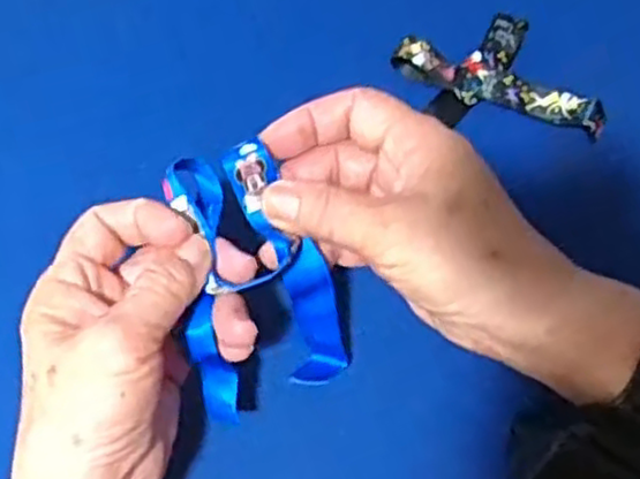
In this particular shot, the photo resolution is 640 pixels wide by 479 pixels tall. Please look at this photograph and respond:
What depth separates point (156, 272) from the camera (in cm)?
32.2

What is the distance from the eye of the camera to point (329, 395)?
1.288ft

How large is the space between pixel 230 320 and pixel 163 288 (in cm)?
3.4

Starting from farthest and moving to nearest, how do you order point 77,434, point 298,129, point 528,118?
1. point 528,118
2. point 298,129
3. point 77,434

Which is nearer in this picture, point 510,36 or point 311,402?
point 311,402

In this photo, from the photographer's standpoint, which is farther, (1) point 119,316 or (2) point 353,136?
(2) point 353,136

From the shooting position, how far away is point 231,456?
37.6 centimetres

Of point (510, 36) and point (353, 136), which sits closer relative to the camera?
point (353, 136)

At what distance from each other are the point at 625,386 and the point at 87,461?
21.3 cm

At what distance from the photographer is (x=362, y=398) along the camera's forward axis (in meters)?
0.395

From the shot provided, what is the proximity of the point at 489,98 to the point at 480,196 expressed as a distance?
15.6 centimetres

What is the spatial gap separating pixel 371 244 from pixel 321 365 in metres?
0.094

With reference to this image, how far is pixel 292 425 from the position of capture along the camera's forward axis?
0.387 m

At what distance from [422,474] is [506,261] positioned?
0.439 ft

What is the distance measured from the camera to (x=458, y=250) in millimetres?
306

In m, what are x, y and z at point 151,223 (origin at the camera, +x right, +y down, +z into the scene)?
(-0.073, -0.007, 0.339)

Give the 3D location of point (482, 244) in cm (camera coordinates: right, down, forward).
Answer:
(6.3, 0.2, 30.8)

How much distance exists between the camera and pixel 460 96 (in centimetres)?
45.9

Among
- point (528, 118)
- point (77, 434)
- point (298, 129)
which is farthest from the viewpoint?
point (528, 118)

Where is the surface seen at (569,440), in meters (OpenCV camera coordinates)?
(0.105, 0.085, 0.336)

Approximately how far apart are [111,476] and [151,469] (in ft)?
0.080

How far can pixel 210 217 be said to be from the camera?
1.153ft

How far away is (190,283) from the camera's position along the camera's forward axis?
327 millimetres
